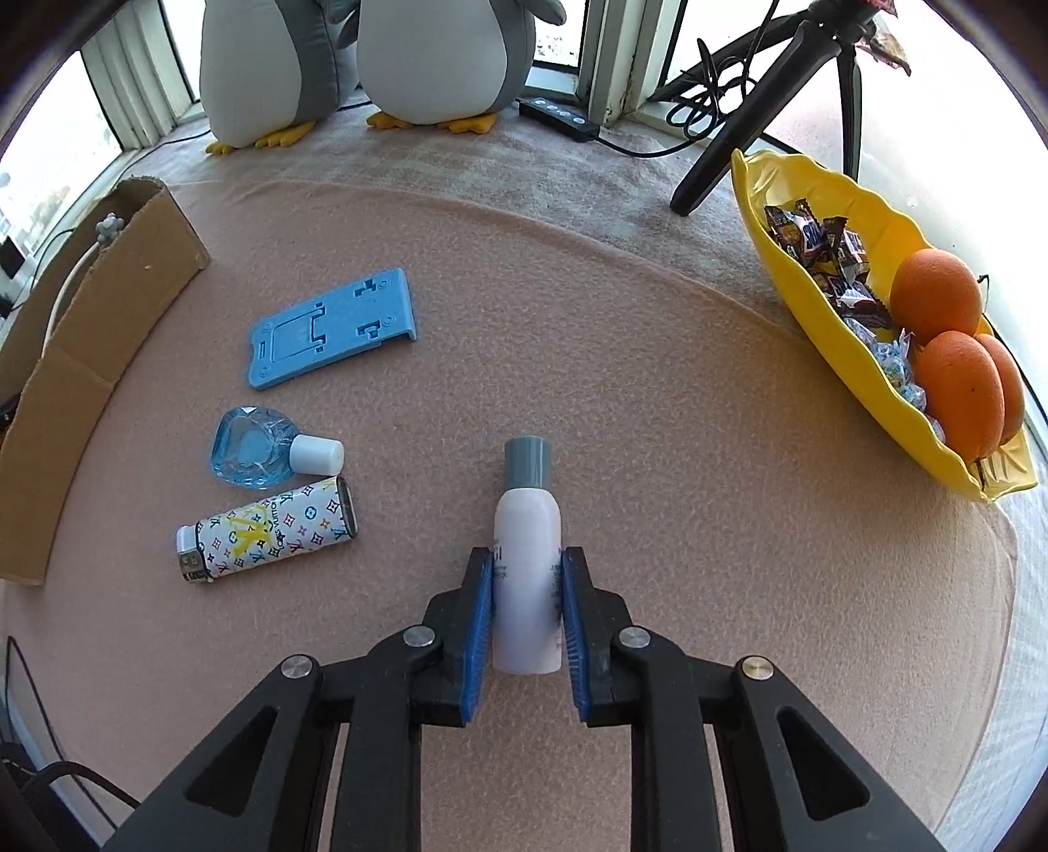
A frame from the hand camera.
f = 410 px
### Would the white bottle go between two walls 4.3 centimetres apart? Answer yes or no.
yes

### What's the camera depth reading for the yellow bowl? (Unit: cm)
approx. 12.1 centimetres

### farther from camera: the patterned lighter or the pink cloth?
the pink cloth

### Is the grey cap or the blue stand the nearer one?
the grey cap

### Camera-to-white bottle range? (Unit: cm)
approx. 11.1 centimetres

